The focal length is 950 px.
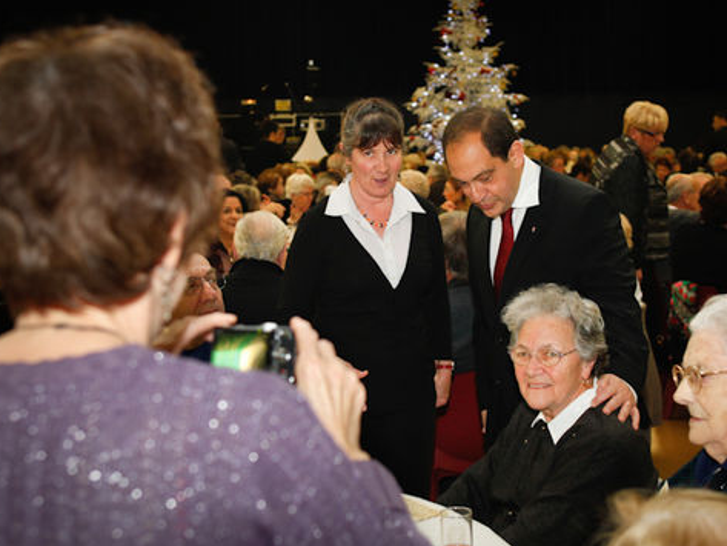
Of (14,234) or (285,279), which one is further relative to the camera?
(285,279)

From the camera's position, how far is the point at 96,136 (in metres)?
0.79

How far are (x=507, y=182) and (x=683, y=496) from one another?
5.59 feet

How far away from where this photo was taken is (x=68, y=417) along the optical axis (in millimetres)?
771

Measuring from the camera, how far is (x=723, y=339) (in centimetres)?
199

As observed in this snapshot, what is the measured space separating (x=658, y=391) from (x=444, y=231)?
1.12 m

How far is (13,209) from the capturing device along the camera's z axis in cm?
79

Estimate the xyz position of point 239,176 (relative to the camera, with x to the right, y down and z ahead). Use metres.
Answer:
(-0.95, -0.74, 7.26)

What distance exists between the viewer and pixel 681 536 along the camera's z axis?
46.0 inches

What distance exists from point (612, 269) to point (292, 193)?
12.8 feet

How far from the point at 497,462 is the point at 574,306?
0.47 m

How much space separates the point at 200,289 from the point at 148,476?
2.32 meters

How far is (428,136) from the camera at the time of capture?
11432mm

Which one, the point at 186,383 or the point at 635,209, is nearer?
the point at 186,383

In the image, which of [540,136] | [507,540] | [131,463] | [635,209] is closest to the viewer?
[131,463]

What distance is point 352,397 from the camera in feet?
3.03

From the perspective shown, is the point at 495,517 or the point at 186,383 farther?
the point at 495,517

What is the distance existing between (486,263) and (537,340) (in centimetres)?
56

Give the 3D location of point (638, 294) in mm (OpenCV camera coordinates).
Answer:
(1726, 135, 5894)

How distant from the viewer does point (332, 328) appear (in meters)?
3.18

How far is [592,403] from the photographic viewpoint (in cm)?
245

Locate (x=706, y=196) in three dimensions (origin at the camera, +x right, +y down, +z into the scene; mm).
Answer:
(1917, -430, 5234)

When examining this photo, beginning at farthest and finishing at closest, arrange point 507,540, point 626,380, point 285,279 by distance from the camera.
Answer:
point 285,279, point 626,380, point 507,540
